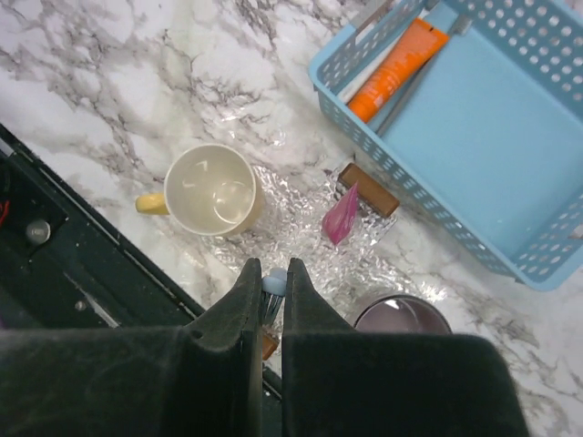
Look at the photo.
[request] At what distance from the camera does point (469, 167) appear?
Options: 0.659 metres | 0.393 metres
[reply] 0.393 metres
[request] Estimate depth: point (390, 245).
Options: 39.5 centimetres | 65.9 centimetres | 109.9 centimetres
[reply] 39.5 centimetres
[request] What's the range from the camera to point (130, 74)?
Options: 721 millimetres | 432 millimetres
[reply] 432 millimetres
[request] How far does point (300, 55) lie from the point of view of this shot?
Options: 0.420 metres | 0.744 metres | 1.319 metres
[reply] 0.420 metres
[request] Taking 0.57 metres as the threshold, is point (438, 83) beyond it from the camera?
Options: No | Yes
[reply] No
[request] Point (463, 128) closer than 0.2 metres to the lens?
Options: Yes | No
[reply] No
